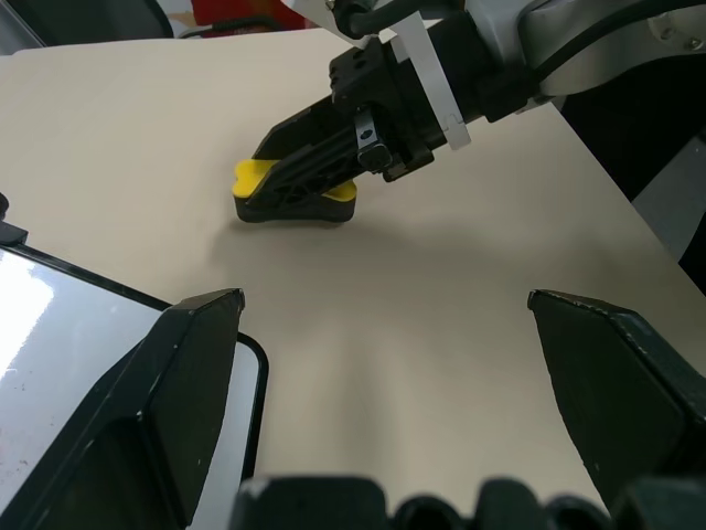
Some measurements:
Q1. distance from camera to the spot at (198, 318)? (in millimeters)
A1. 75 millimeters.

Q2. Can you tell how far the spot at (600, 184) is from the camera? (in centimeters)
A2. 29.4 centimeters.

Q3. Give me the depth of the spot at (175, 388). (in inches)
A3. 2.6 inches.

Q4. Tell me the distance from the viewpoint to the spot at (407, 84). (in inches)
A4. 7.6 inches.

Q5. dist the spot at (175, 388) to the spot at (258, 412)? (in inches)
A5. 4.6 inches.

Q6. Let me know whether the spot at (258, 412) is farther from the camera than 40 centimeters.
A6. Nope.

